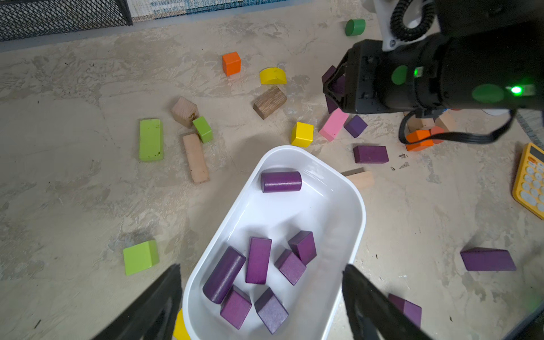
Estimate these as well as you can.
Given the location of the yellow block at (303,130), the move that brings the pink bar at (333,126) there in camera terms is 6.1 centimetres left, 1.1 centimetres down and 3.1 centimetres back.
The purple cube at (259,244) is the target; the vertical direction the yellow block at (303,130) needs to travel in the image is down.
